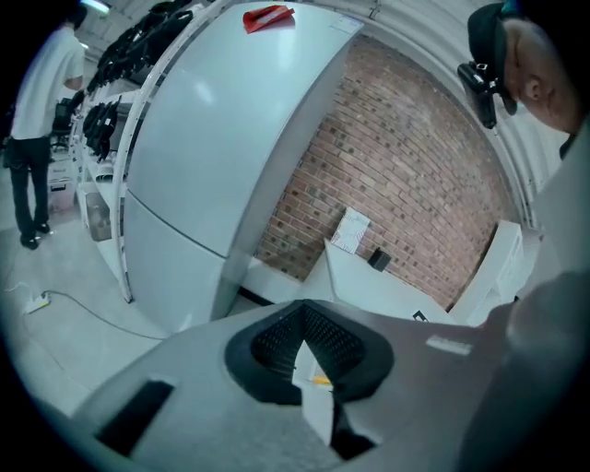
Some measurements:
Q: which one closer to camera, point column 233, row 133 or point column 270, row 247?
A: point column 233, row 133
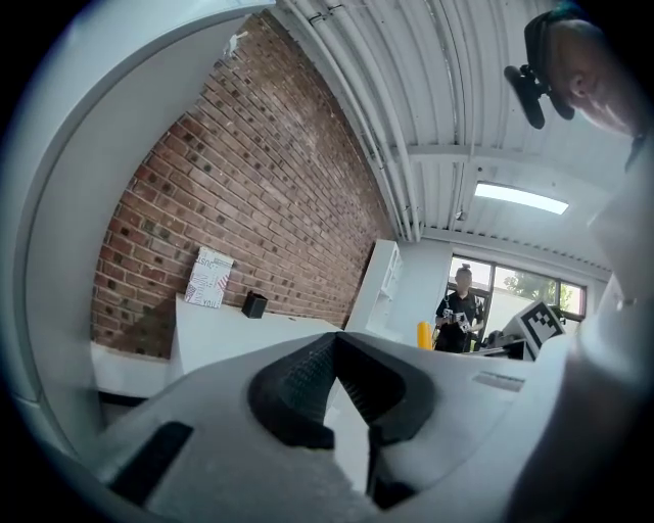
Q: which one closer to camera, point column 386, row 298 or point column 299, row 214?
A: point column 299, row 214
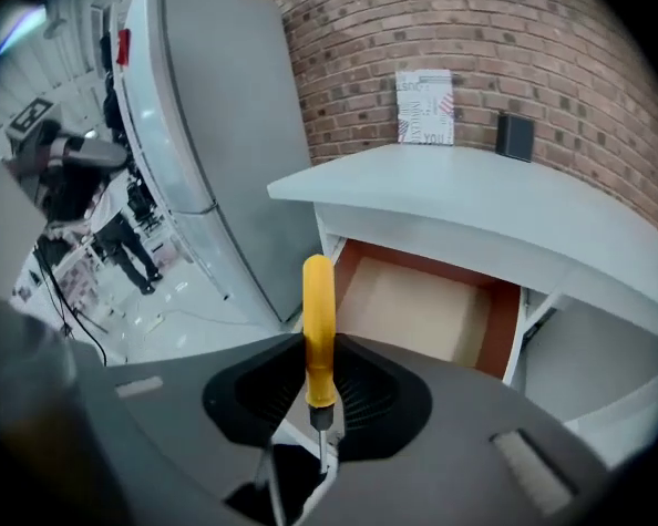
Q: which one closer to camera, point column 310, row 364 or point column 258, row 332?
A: point column 310, row 364
